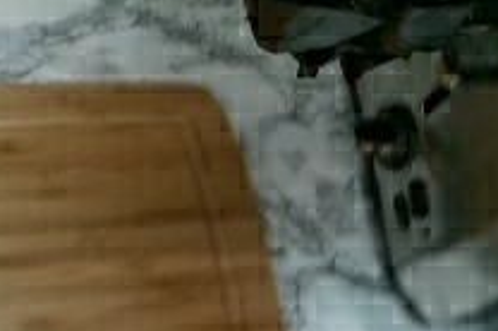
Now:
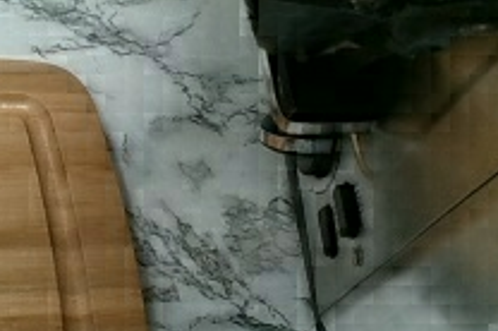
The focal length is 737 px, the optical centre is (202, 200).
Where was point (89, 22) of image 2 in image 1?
[208, 41]
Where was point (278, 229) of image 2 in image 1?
[356, 201]
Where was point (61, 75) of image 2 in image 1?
[200, 93]
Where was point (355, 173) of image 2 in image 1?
[425, 173]
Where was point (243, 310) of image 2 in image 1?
[333, 261]
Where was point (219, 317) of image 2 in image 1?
[316, 266]
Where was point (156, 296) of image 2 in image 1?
[273, 253]
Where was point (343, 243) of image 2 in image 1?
[414, 224]
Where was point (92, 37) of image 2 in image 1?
[211, 53]
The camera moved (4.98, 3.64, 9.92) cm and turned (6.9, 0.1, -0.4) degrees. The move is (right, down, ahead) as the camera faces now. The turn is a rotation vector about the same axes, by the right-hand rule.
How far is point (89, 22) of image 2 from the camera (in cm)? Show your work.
Match in image 1: (208, 41)
Lens distortion: small
With the camera's turn undone = (208, 41) rotated by (-6.9, -0.1, 0.4) degrees = (207, 132)
Shift in x = 207 − 89 = 118 px
Pixels from centre = 207 − 202 = 5 px
Depth = (focal length × move right − pixels from centre × move ahead) / shift = (737 × 4.98 − 5 × 9.92) / 118 = (3670.26 − 49.6) / 118 = 3620.66 / 118 = 30.7 cm
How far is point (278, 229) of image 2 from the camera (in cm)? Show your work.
Match in image 1: (356, 201)
Lens distortion: small
With the camera's turn undone = (356, 201) rotated by (-6.9, -0.1, 0.4) degrees = (355, 291)
Shift in x = 355 − 278 = 77 px
Pixels from centre = 355 − 202 = 153 px
Depth = (focal length × move right − pixels from centre × move ahead) / shift = (737 × 4.98 − 153 × 9.92) / 77 = (3670.26 − 1517.76) / 77 = 2152.5 / 77 = 28.0 cm
